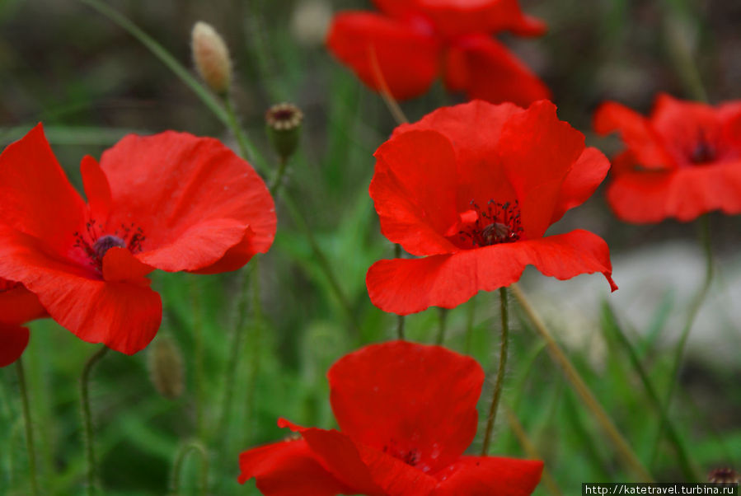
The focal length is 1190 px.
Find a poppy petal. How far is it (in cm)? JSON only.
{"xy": [481, 271], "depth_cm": 30.0}
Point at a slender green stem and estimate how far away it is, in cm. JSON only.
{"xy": [686, 328], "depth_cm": 40.1}
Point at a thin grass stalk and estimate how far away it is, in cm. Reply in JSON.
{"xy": [584, 391], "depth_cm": 36.8}
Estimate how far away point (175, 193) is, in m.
0.35
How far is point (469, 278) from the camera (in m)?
0.30
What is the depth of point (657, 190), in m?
0.43
